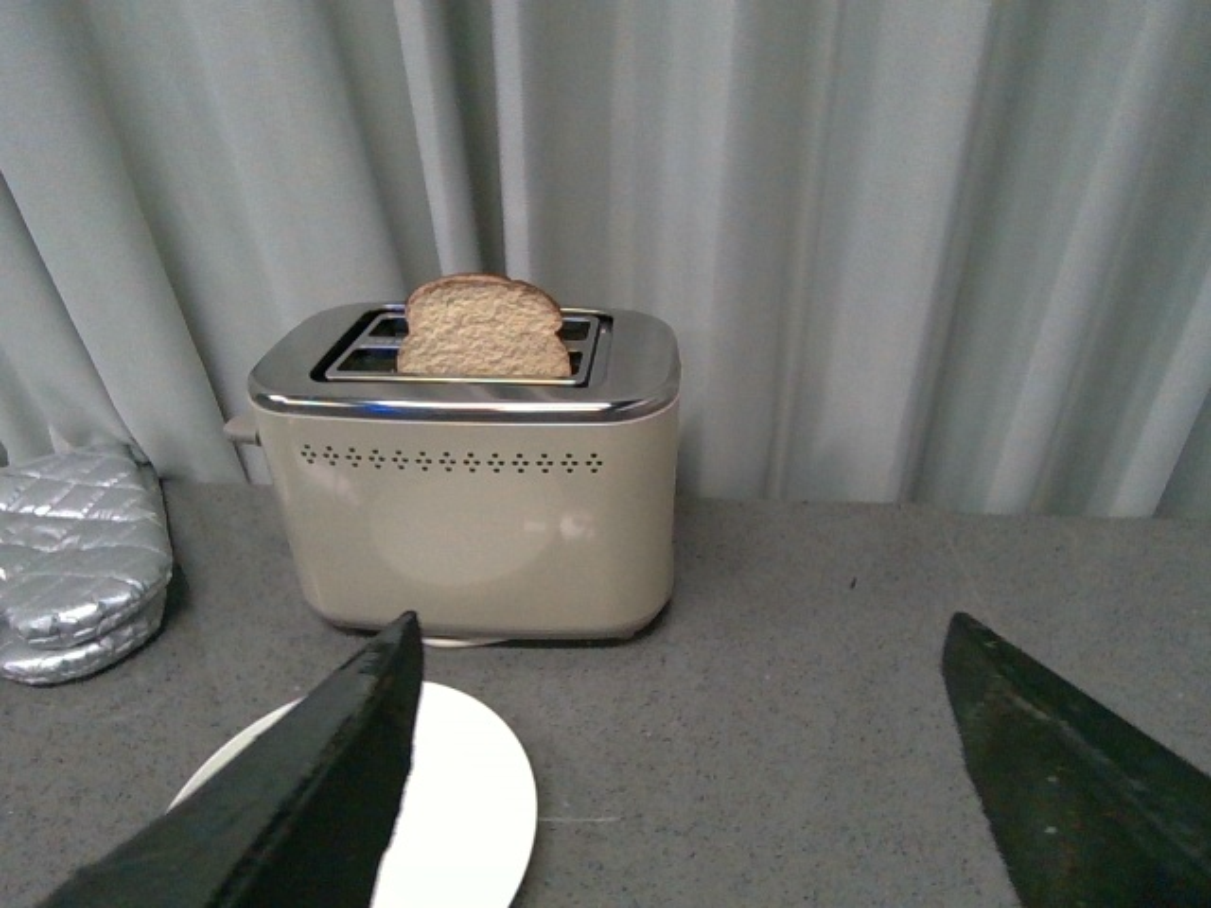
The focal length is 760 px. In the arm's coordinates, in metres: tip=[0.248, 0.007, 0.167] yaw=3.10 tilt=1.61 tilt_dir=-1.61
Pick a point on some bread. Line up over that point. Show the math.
Bread: at (485, 328)
Where the gripper would land: below the picture
Offset right in the picture ≈ -0.082 m
Offset up in the picture ≈ 0.345 m
Picture right, in the arm's axes = (cos(yaw), sin(yaw)) = (cos(3.10), sin(3.10)) = (-0.999, 0.042)
Picture up, in the arm's axes = (-sin(yaw), cos(yaw)) = (-0.042, -0.999)
Move = offset right × picture right + offset up × picture up = -0.082 × (-0.999, 0.042) + 0.345 × (-0.042, -0.999) = (0.067, -0.348) m
New position = tip + move = (0.248, 0.007) + (0.067, -0.348) = (0.315, -0.341) m
Distance to move = √(0.067² + (-0.348)²) = 0.354 m
Already lined up (within 0.02 m)? 0.354 ≥ 0.02, so no
